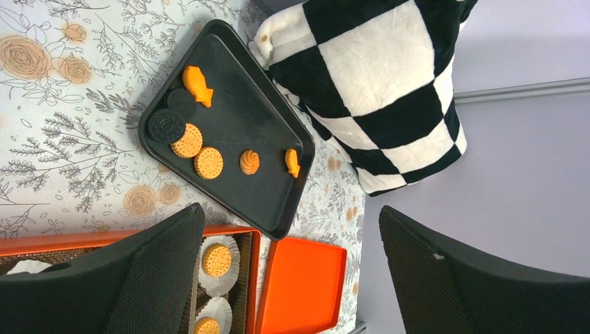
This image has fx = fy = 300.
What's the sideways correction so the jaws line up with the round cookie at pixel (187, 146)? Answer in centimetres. 14.8cm left
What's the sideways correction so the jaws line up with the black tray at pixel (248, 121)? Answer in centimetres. 8.2cm left
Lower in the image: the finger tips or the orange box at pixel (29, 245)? The orange box at pixel (29, 245)
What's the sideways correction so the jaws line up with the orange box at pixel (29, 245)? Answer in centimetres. 21.6cm left
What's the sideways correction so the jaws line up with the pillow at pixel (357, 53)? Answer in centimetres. 9.7cm right
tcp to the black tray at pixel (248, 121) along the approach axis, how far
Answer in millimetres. About 321mm
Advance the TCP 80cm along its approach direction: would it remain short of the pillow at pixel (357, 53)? No
